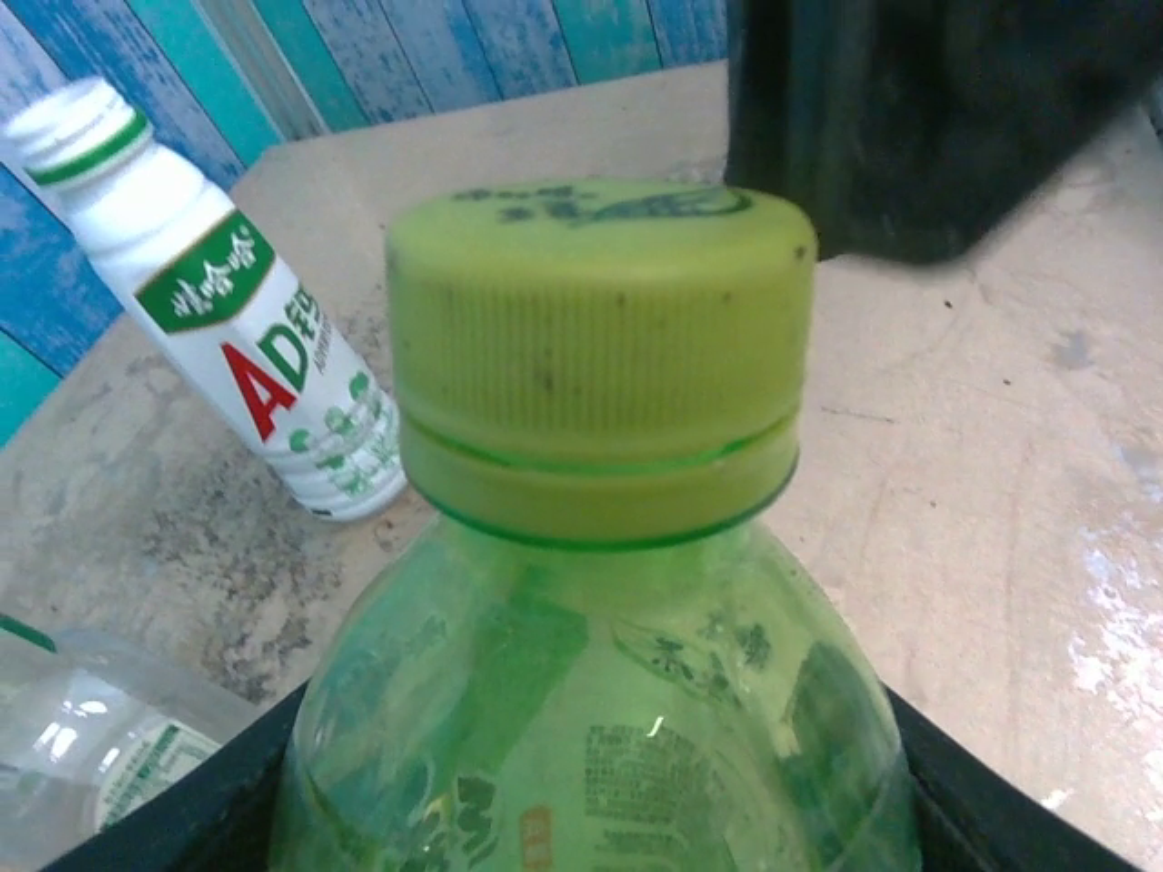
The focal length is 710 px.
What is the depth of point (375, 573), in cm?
32.5
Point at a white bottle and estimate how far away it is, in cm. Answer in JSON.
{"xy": [237, 327], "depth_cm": 26.1}
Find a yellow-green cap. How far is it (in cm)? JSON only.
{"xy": [600, 346], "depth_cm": 4.8}
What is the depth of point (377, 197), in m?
0.57
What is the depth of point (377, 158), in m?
0.62
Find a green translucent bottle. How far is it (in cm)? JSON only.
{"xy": [600, 709], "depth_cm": 5.9}
